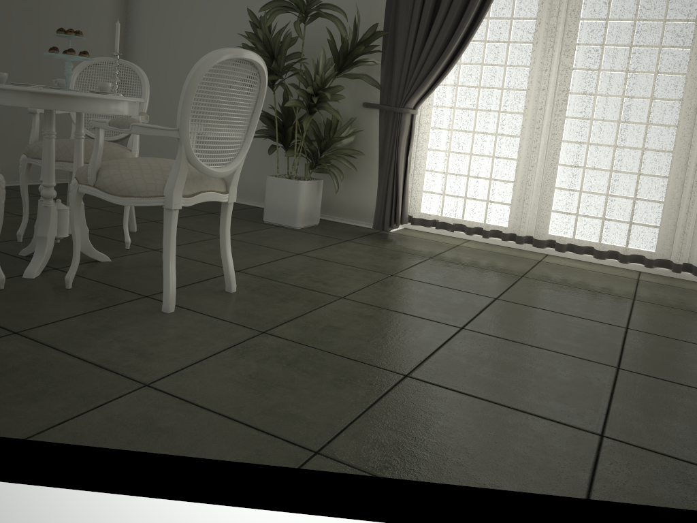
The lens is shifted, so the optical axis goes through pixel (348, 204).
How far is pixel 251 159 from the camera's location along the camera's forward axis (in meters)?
5.27

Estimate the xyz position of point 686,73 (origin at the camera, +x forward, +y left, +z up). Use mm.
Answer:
(3592, -2020, 785)

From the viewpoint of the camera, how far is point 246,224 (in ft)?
14.4

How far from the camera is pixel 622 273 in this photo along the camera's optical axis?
3995 mm

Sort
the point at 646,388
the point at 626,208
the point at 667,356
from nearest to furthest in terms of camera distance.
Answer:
the point at 646,388 → the point at 667,356 → the point at 626,208

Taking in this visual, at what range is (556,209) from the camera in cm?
409

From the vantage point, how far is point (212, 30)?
211 inches

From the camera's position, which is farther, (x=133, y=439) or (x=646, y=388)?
(x=646, y=388)

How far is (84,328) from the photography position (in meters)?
2.14

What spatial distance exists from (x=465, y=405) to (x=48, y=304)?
5.33 ft

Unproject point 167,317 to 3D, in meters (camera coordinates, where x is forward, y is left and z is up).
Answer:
(2.33, 0.70, -0.44)

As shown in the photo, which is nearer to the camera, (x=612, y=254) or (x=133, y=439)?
(x=133, y=439)

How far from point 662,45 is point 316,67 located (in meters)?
2.17

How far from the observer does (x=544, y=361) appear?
7.43 ft

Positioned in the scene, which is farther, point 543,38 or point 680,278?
point 543,38

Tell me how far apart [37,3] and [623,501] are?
213 inches

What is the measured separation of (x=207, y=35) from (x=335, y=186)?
1987 mm

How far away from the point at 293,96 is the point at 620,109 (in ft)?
8.27

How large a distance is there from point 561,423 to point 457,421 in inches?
12.8

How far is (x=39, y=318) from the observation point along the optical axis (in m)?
2.20

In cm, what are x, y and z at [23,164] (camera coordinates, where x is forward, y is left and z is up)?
(317, 172, 21)

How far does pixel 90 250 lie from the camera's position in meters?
2.97

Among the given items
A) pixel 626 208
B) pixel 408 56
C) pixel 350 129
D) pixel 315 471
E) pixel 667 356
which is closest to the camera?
pixel 315 471
